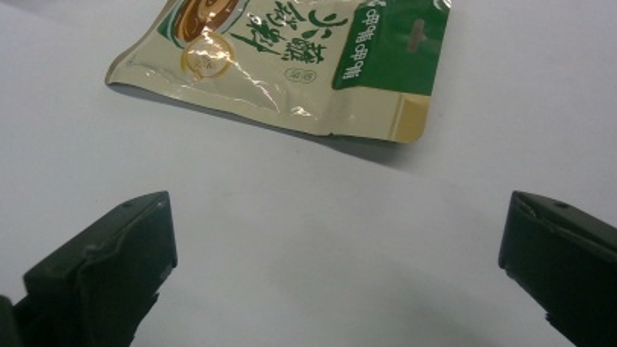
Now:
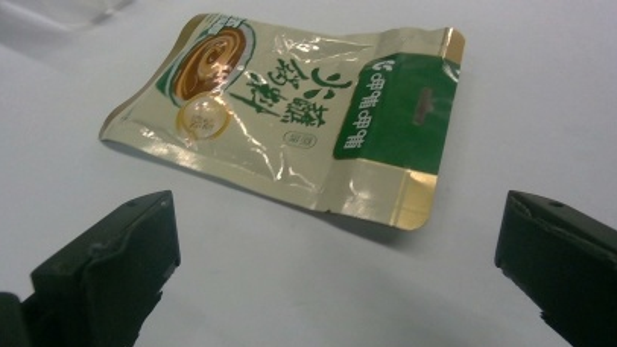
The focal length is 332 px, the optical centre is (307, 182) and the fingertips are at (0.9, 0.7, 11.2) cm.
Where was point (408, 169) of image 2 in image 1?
[403, 92]
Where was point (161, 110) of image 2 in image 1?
[165, 52]
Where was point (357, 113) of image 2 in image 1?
[354, 47]
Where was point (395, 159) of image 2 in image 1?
[392, 84]
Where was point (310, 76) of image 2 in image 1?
[307, 18]
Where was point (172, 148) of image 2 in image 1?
[178, 87]
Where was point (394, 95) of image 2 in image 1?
[389, 27]
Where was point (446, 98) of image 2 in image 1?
[438, 26]
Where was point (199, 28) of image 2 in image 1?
out of view
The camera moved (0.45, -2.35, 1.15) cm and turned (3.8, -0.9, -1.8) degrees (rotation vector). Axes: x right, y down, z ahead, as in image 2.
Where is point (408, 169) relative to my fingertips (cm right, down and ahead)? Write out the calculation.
Same point in image 1: (403, 92)
Lens distortion: small
Without the rotation = (403, 92) rotated by (-3.8, 0.9, 1.8) degrees = (410, 118)
Shift in y = 118 - 169 = -51 px
Pixels from centre = 118 - 182 = -64 px
Depth = (focal length × move down - pixels from centre × move ahead) / shift = (332 × (-2.35) - (-64) × 1.15) / (-51) = (-780.2 - (-73.6)) / (-51) = -706.6 / (-51) = 13.9 cm
Right of the camera = (x - centre x) × depth / focal length = (408 - 307) × 13.9 / 332 = 4.2 cm
Down from the camera = (y - centre y) × depth / focal length = (169 - 182) × 13.9 / 332 = -0.5 cm
Offset = (right, down, depth) - fingertips = (4.2, -0.5, 13.9) - (0.9, 0.7, 11.2) = (3.3, -1.2, 2.7) cm
Would closing now pinch that exact spot? no
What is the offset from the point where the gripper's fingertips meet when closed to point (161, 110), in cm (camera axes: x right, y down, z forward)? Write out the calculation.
Same point in image 1: (165, 52)
Lens distortion: small
Without the rotation = (165, 52) rotated by (-3.8, 0.9, 1.8) degrees = (178, 73)
Shift in y = 73 - 110 = -37 px
Pixels from centre = 73 - 182 = -109 px
Depth = (focal length × move down - pixels from centre × move ahead) / shift = (332 × (-2.35) - (-109) × 1.15) / (-37) = (-780.2 - (-125.35)) / (-37) = -654.85 / (-37) = 17.7 cm
Right of the camera = (x - centre x) × depth / focal length = (161 - 307) × 17.7 / 332 = -7.8 cm
Down from the camera = (y - centre y) × depth / focal length = (110 - 182) × 17.7 / 332 = -3.8 cm
Offset = (right, down, depth) - fingertips = (-7.8, -3.8, 17.7) - (0.9, 0.7, 11.2) = (-8.7, -4.5, 6.5) cm
Would closing now pinch that exact spot? no
